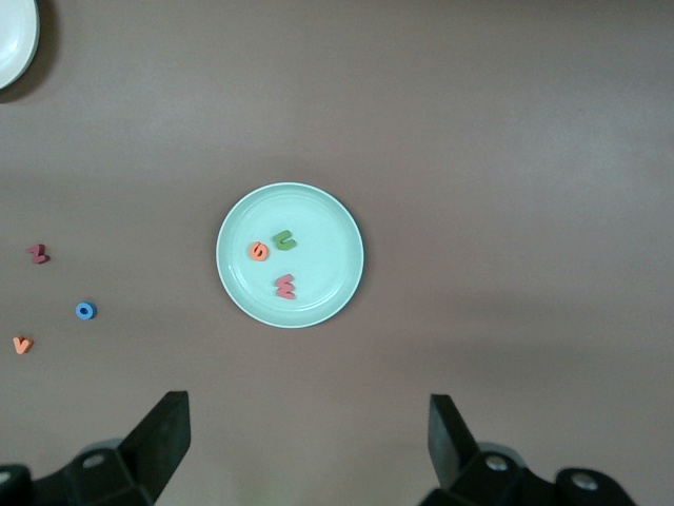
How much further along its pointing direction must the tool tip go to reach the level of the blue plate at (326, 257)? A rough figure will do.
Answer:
41 cm from the fingertips.
